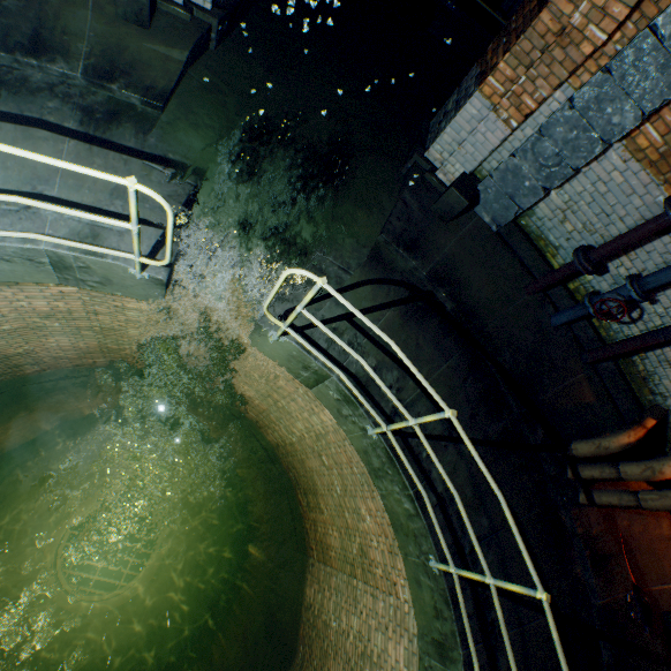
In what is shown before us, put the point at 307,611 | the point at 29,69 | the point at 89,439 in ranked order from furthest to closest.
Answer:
1. the point at 89,439
2. the point at 307,611
3. the point at 29,69

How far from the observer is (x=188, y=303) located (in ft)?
15.5

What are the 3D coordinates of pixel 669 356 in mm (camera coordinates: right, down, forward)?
(4174, 263, 4475)

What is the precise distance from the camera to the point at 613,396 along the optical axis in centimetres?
504

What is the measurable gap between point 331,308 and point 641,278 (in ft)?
12.0

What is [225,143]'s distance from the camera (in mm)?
4602

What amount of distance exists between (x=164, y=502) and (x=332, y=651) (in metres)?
8.45

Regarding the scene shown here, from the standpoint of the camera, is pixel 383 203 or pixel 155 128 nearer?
pixel 155 128

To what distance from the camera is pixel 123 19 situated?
4.02 metres

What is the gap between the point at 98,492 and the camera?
11.9 meters

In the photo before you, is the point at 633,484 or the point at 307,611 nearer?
the point at 633,484

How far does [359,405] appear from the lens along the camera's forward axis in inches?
155

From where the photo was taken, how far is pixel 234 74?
16.0ft

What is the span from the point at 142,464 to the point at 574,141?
13937 millimetres

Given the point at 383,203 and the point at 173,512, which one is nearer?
the point at 383,203

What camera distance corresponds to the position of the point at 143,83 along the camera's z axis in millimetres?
4028

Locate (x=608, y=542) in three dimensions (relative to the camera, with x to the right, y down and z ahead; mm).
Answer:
(3384, 2558, 4546)

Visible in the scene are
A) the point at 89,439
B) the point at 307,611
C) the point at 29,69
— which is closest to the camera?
the point at 29,69

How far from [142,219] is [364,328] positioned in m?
2.56

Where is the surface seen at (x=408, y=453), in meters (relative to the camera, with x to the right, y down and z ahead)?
(0.79, 1.26, 3.99)

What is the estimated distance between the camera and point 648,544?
15.1 feet

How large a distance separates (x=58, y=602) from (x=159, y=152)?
1273cm

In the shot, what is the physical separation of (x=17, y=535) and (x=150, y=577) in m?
3.77
